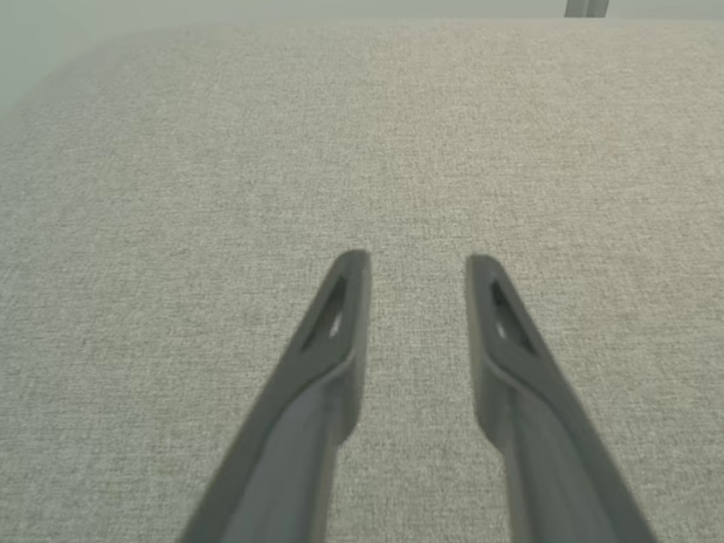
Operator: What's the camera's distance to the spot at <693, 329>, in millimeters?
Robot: 211 millimeters
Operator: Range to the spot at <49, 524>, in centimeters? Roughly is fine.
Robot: 19 centimeters
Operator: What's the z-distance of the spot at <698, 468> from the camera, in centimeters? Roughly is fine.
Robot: 18 centimeters
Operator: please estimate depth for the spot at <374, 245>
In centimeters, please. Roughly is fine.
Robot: 25 centimeters
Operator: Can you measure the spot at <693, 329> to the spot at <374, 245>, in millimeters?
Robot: 131 millimeters
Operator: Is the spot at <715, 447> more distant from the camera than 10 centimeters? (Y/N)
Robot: Y
